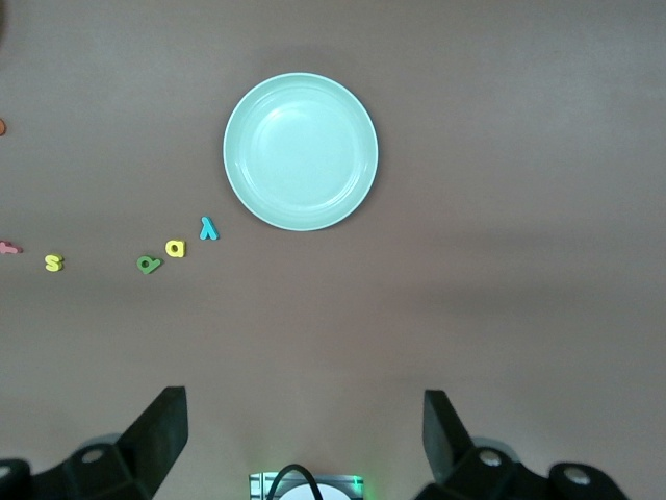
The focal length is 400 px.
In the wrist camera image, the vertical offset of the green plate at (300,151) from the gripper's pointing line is 5.8 in up.
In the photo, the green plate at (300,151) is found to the left of the gripper.
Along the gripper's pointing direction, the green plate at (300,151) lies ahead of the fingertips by 15.4 in.
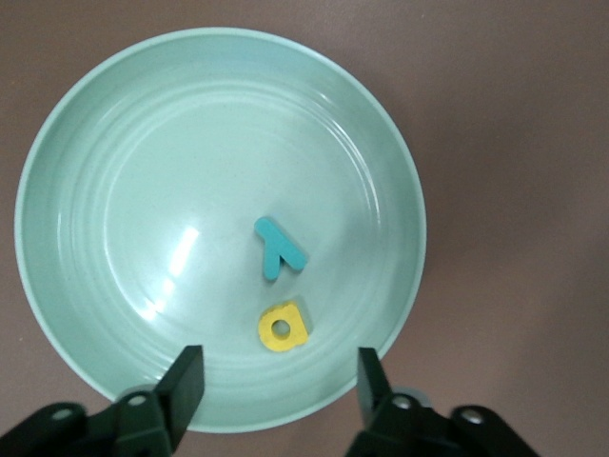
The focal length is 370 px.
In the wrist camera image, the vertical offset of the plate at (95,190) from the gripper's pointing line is 3.0 in up.
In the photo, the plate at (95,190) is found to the left of the gripper.
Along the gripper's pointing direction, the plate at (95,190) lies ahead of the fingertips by 1.4 in.
